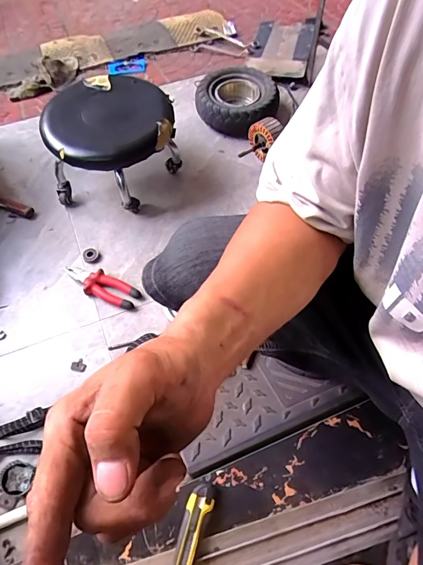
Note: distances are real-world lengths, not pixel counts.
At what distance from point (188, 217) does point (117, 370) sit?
0.855 m

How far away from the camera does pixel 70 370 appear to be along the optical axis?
31.88 inches

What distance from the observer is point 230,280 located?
30.9 centimetres

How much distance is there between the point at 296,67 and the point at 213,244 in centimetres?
120.8

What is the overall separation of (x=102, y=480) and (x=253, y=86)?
1271 mm

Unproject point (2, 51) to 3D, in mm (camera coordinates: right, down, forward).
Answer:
(-869, -957, 1593)

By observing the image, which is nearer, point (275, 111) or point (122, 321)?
point (122, 321)

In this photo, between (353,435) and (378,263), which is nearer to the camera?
(378,263)

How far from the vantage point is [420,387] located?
0.320 meters

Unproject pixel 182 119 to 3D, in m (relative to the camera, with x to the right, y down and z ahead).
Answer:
(-0.092, -0.513, 1.209)

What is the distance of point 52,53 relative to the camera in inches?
57.98

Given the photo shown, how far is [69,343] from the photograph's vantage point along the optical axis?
84.3cm

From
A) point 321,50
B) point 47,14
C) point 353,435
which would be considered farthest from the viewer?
point 47,14

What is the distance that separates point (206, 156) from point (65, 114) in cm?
39.6

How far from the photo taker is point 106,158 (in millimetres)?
876

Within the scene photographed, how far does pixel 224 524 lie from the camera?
59.7cm

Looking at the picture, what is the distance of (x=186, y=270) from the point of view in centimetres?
44.4

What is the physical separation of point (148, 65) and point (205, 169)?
0.633 m

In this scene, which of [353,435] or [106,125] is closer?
[353,435]

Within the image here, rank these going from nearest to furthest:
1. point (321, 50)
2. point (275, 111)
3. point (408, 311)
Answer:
point (408, 311) < point (275, 111) < point (321, 50)

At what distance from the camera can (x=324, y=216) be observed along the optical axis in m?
0.354

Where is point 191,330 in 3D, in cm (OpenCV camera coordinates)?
(-1.4, 3.4, 26.8)

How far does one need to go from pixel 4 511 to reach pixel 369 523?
0.610 metres
